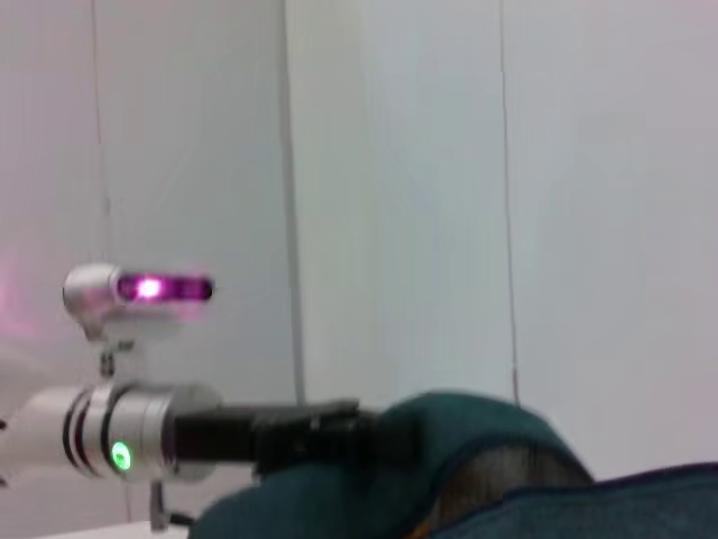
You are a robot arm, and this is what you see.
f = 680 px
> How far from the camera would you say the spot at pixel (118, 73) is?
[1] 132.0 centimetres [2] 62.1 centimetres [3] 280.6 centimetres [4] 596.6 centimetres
1
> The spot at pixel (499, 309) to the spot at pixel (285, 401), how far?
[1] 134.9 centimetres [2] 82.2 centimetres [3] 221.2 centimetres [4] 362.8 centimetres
2
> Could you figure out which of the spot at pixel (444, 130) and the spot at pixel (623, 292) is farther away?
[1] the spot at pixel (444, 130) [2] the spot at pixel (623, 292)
1
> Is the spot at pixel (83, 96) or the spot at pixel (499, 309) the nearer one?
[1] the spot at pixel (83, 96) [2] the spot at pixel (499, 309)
2
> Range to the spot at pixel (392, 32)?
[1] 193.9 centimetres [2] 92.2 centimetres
2
